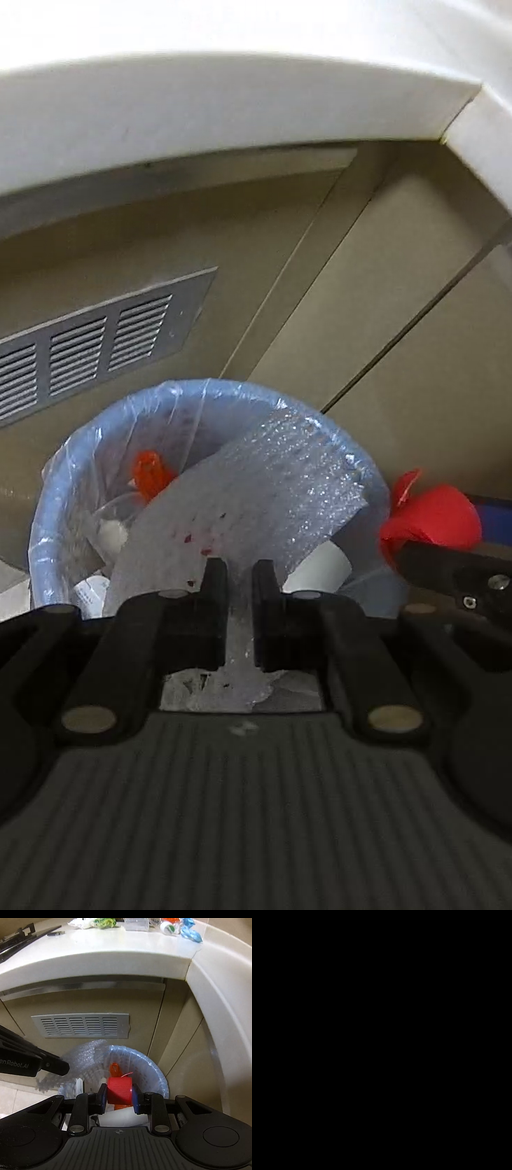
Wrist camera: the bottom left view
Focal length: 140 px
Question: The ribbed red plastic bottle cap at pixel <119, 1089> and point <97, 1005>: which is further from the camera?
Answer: It would be point <97, 1005>.

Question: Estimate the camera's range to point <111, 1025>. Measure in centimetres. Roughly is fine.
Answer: About 31 cm from the camera.

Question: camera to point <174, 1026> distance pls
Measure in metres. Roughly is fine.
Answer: Looks like 0.31 m.

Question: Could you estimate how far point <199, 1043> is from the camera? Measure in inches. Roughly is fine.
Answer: It's roughly 8 in from the lens.

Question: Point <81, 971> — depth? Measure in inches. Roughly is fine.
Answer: I'd say 7 in.

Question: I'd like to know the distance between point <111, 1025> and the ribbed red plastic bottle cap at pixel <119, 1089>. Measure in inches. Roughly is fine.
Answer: They're about 8 in apart.

